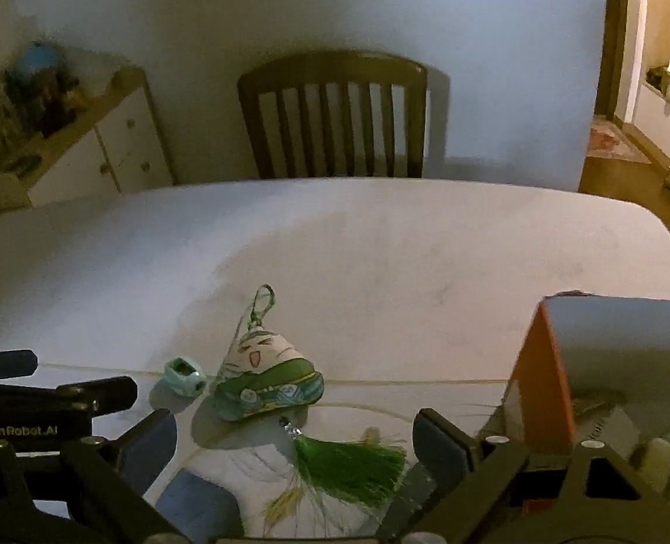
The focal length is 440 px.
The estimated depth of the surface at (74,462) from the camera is 7.2 cm.
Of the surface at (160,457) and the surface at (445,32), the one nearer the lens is the surface at (160,457).
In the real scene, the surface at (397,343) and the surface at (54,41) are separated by 127.8 cm, point to point.
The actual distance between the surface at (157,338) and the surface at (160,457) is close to 29.8 cm.
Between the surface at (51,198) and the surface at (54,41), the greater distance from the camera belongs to the surface at (54,41).
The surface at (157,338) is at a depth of 37.6 cm.
